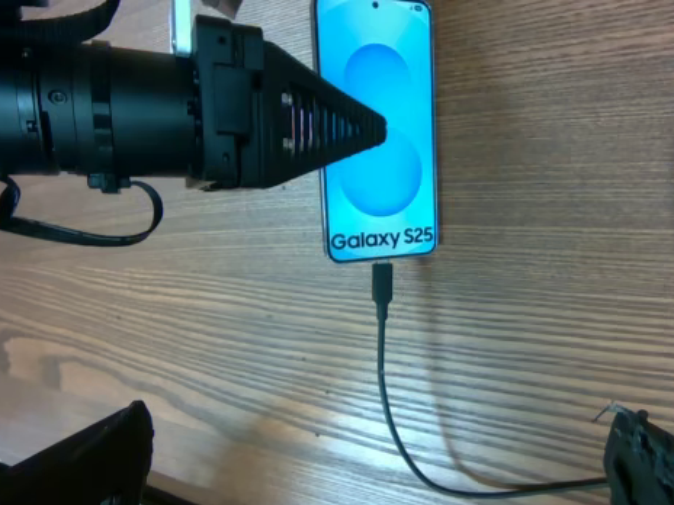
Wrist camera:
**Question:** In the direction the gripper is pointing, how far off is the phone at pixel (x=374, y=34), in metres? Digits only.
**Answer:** 0.225

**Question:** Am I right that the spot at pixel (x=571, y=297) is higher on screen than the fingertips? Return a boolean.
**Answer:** True

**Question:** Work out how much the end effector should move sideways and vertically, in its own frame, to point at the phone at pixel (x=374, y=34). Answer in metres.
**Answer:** left 0.005, up 0.077

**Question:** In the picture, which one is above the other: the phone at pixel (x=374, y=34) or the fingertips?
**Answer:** The phone at pixel (x=374, y=34)

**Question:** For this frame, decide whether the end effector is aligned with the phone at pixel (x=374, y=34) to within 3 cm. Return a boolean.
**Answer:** False

